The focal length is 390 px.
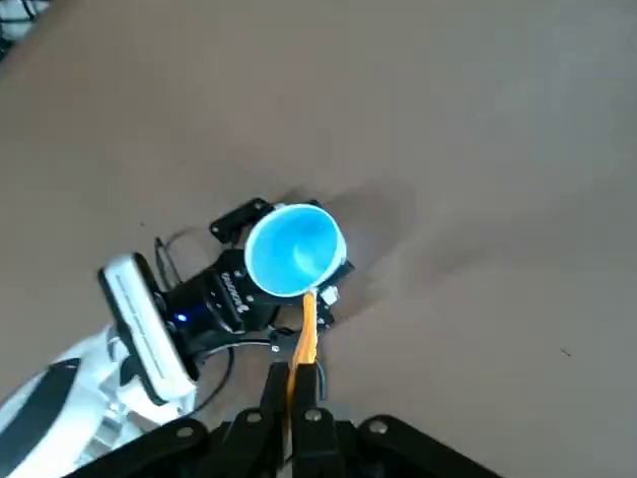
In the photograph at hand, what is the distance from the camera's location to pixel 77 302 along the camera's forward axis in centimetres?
49.7

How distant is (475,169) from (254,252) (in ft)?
0.686

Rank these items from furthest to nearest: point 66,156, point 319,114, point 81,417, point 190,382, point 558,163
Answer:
point 66,156 → point 319,114 → point 558,163 → point 81,417 → point 190,382

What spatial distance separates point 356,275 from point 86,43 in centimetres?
42.7

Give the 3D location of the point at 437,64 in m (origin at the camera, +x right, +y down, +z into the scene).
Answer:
(0.108, -0.159, 0.356)

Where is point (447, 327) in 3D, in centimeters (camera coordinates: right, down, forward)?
(12.1, 8.3, 36.5)

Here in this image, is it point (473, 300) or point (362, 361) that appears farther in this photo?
point (362, 361)

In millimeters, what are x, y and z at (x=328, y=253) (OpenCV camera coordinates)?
(9, 13, 368)

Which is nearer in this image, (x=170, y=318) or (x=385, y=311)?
(x=170, y=318)

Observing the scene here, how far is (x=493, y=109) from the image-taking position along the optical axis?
345mm

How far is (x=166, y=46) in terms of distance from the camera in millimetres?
439

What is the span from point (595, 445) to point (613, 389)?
0.169 ft

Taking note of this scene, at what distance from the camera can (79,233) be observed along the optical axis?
1.607 ft

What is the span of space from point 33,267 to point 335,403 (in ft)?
1.416

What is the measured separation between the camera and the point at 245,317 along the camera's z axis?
1.155 ft

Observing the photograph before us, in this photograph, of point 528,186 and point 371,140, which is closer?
point 528,186

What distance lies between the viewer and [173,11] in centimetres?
43.4

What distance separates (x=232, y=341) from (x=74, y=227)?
11.25 inches

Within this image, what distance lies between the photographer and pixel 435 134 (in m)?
0.360

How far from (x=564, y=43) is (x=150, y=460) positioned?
40.1 cm

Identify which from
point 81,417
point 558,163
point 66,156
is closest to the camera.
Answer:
point 81,417

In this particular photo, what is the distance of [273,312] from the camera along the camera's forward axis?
368mm

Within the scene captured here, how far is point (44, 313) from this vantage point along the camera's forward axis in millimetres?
515
